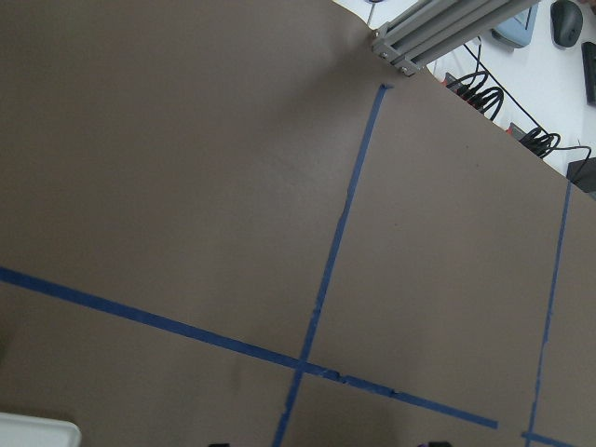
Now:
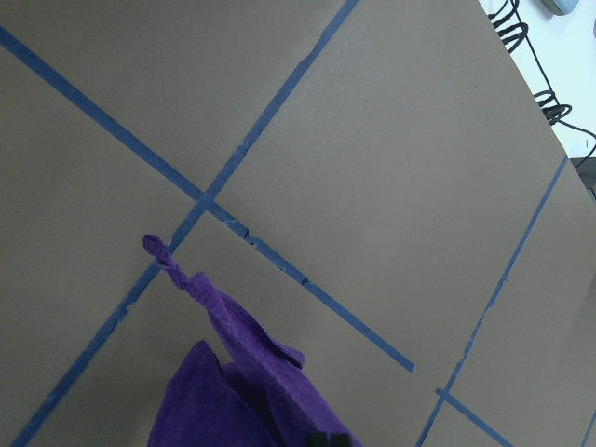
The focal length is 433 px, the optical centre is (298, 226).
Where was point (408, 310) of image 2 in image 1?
[479, 378]
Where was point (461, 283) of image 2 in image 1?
[515, 335]
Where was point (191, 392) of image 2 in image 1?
out of view
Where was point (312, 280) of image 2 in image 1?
[397, 390]
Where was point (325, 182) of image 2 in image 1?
[384, 306]
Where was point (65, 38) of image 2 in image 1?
[171, 292]
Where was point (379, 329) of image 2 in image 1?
[461, 404]
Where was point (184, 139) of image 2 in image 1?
[273, 324]
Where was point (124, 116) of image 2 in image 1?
[226, 329]
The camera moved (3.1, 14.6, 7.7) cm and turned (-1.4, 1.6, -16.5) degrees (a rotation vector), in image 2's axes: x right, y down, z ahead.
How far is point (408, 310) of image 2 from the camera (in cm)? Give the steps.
In image 1: (479, 378)
Lens distortion: small
Corrected for the turn = (479, 378) rotated by (1.4, -1.6, 16.5) degrees = (416, 407)
Disparity in y = 407 − 310 = 97 px
Pixels from centre = 407 − 226 = 181 px
Depth = (focal length × move down − pixels from centre × move ahead) ÷ disparity = (433 × 14.6 − 181 × 7.7) ÷ 97 = (6321.8 − 1393.7) ÷ 97 = 4928.1 ÷ 97 = 50.8 cm
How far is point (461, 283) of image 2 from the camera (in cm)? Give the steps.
In image 1: (515, 335)
Lens distortion: small
Corrected for the turn = (515, 335) rotated by (1.4, -1.6, 16.5) degrees = (461, 377)
Disparity in y = 377 − 283 = 94 px
Pixels from centre = 377 − 226 = 151 px
Depth = (focal length × move down − pixels from centre × move ahead) ÷ disparity = (433 × 14.6 − 151 × 7.7) ÷ 94 = (6321.8 − 1162.7) ÷ 94 = 5159.1 ÷ 94 = 54.9 cm
